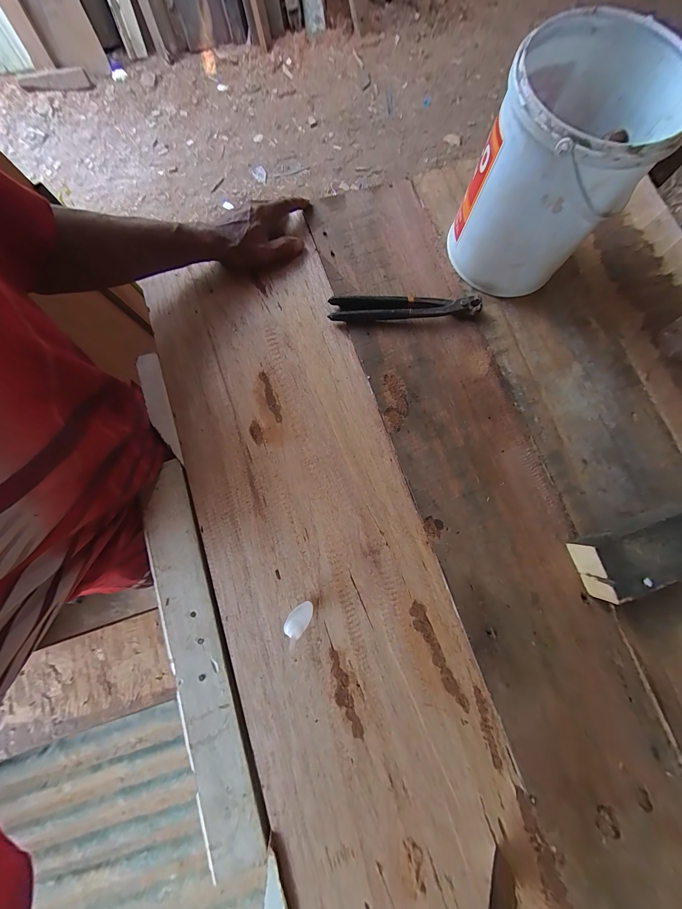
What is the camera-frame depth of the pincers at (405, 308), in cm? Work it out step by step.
Opposite edges: (333, 309), (482, 309)
True size across the line of sight ~ 22.0 cm
Apparent size = 482 - 333 = 149 px
Focal length ~ 290 px
Distance = focal length * true size / apparent size = 290 * 22.0 / 149 = 42.8 cm
